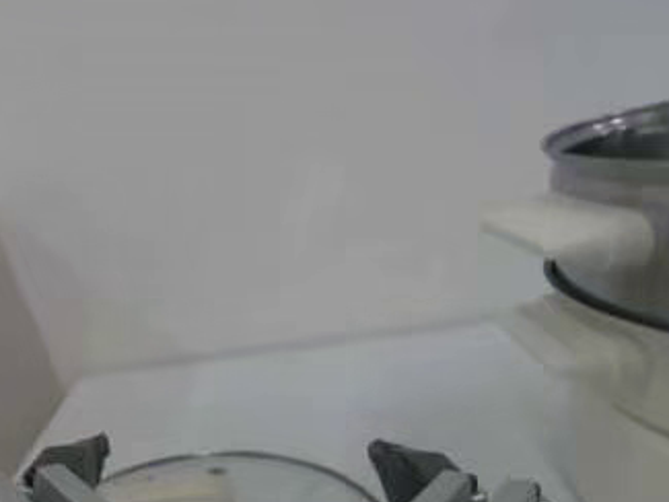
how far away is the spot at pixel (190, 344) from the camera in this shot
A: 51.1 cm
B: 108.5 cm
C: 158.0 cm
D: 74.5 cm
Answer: D
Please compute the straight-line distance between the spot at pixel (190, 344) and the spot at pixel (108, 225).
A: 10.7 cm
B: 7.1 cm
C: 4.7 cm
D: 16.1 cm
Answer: D
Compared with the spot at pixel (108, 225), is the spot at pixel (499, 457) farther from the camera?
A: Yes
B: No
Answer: B
